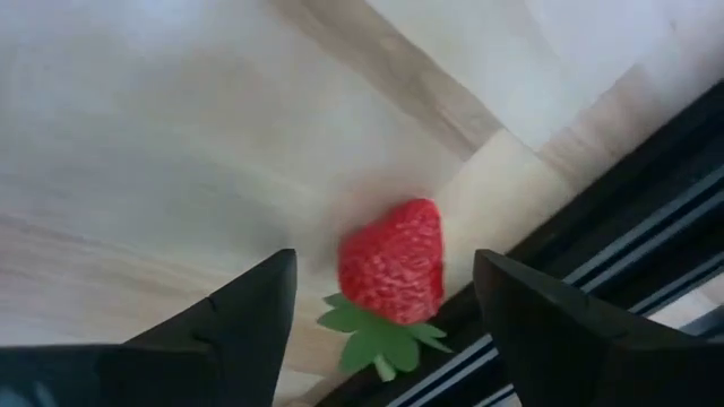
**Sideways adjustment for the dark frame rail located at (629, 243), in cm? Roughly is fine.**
I'd say 8 centimetres to the right.

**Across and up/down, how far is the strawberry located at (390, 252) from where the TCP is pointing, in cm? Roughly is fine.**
0 centimetres to the left and 1 centimetre up, then it's aligned.

